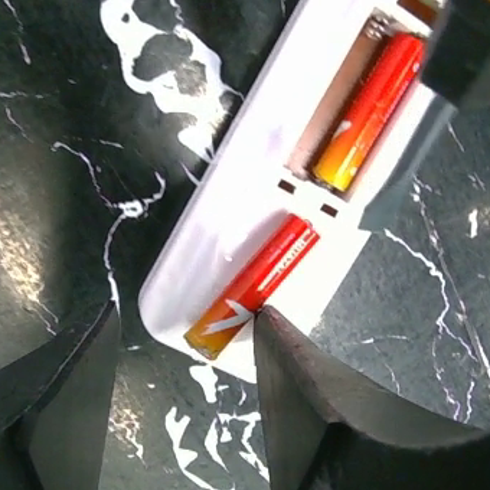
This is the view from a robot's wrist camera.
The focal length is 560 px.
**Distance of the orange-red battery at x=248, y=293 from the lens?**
The orange-red battery at x=248, y=293 lies at roughly 6 inches from the camera.

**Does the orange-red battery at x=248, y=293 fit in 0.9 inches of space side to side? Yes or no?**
yes

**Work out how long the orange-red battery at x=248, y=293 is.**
Physically, the orange-red battery at x=248, y=293 is about 2 inches in length.

